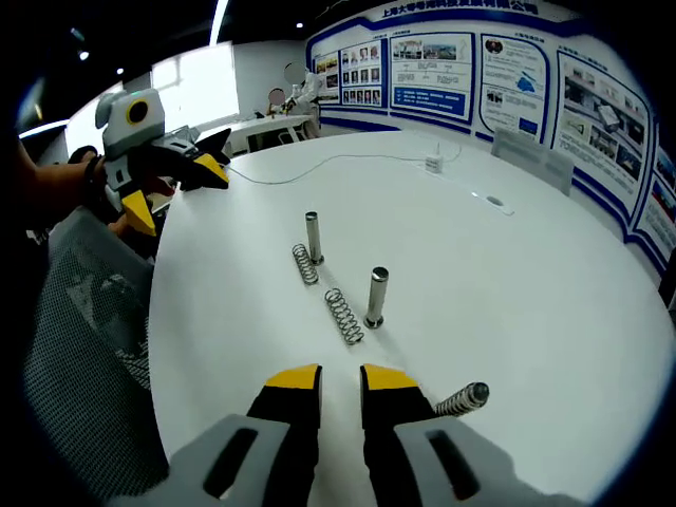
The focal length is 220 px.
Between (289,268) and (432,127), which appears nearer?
(289,268)

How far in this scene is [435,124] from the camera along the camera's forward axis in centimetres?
197.0

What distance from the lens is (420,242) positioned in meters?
0.263

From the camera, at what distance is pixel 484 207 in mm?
342

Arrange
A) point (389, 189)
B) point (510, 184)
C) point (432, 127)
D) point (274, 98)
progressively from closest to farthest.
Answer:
point (389, 189) < point (510, 184) < point (432, 127) < point (274, 98)

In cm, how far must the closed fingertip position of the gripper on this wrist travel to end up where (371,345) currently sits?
4.5

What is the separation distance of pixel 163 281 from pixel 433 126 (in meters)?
2.669

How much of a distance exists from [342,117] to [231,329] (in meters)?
4.000

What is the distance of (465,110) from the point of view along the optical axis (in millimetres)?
1573

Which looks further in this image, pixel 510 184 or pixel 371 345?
pixel 510 184

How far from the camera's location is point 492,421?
0.341 ft

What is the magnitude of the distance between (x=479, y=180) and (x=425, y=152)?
22.7 cm

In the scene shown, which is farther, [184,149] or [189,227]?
[189,227]

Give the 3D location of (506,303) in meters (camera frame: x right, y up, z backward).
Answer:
(0.173, -0.045, -0.185)

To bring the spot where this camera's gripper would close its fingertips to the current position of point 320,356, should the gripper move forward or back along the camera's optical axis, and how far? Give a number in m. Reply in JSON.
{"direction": "forward", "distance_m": 0.034}

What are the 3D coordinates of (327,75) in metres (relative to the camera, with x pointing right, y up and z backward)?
(-0.251, 3.342, -2.980)

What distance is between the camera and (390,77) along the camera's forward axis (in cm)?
207.3

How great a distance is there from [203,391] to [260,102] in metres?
4.825

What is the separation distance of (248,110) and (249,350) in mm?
4751

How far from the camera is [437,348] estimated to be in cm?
15.9

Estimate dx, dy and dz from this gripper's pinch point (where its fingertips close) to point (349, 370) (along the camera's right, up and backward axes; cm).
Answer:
(0.1, -1.9, -2.5)

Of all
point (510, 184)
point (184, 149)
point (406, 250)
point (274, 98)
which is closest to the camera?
point (184, 149)

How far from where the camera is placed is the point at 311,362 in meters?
0.155

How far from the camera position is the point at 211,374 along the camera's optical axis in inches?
5.55

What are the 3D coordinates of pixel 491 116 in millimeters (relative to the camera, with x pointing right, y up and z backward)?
(1378, 1329, -1376)

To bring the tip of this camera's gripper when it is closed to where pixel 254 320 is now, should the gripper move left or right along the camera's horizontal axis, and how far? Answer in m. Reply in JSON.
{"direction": "left", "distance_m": 0.082}

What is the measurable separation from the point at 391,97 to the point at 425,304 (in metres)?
3.024
